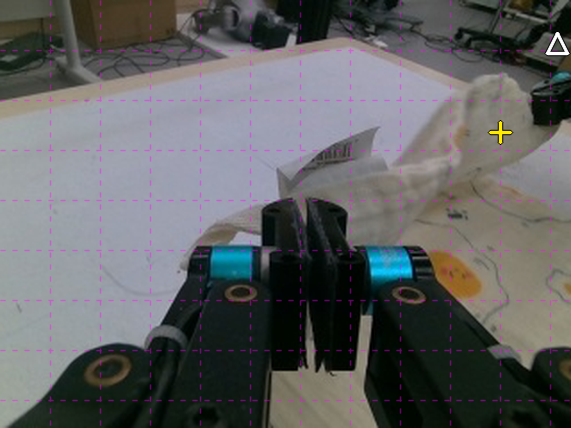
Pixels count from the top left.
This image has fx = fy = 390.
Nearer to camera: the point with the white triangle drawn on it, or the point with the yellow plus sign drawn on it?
point with the yellow plus sign drawn on it
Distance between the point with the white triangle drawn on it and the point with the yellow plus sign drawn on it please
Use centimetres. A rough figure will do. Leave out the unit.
324
